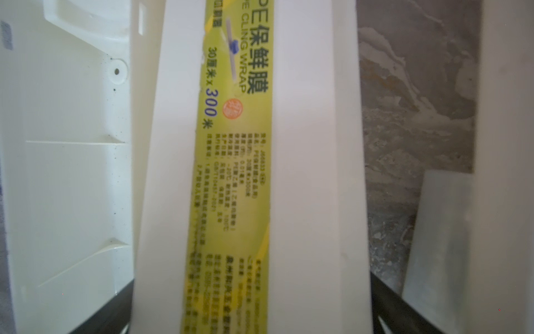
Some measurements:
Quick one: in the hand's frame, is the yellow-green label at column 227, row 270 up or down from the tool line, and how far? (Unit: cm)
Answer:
2.8 cm up
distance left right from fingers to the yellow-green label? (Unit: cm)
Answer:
1.1 cm left
